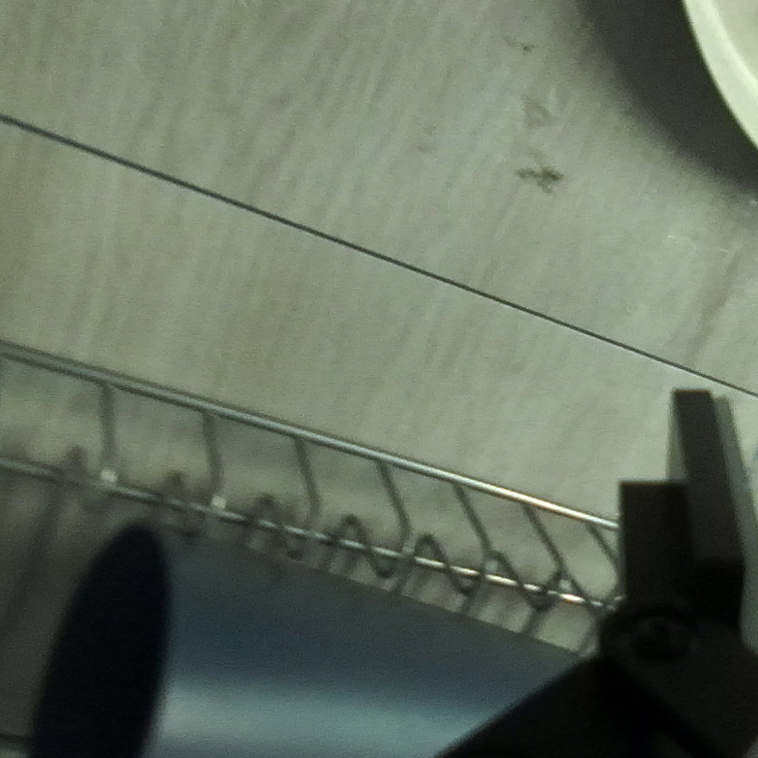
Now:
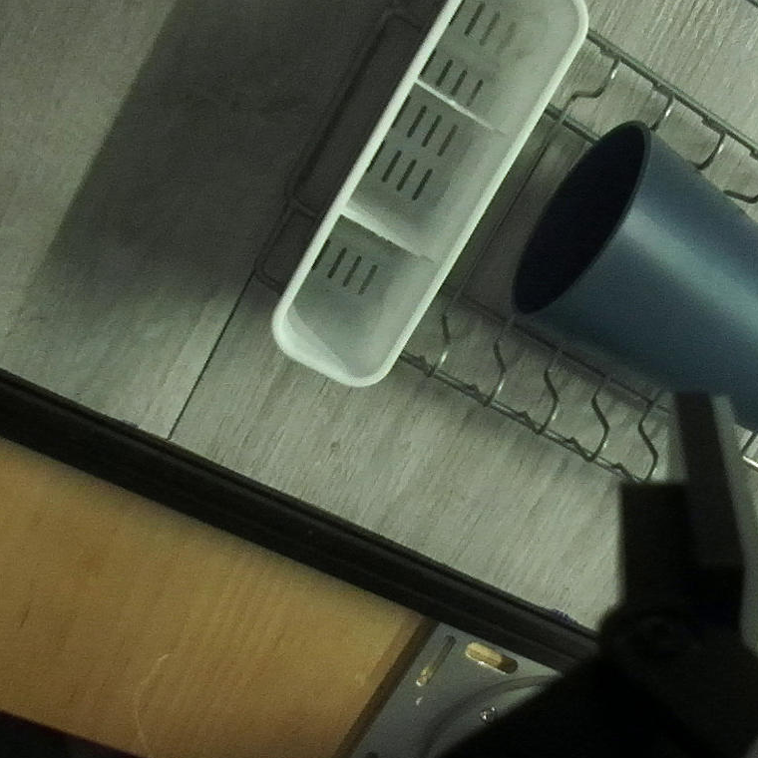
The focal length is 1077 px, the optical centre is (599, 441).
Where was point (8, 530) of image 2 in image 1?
out of view
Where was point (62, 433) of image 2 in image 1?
out of view
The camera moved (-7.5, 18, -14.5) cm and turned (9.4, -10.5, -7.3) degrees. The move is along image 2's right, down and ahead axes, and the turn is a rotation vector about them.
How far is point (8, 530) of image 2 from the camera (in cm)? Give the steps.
Match in image 1: out of view, so can't triangulate
Estimated depth ≈ 47.8 cm
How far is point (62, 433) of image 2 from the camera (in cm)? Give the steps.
Match in image 1: out of view, so can't triangulate
Estimated depth ≈ 45.9 cm
